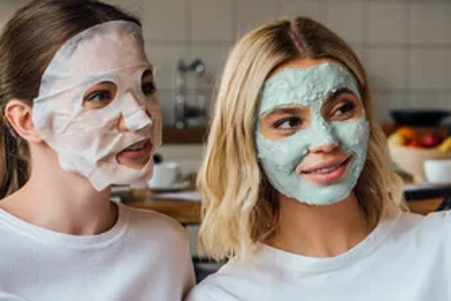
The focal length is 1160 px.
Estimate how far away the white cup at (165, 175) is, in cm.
291.0
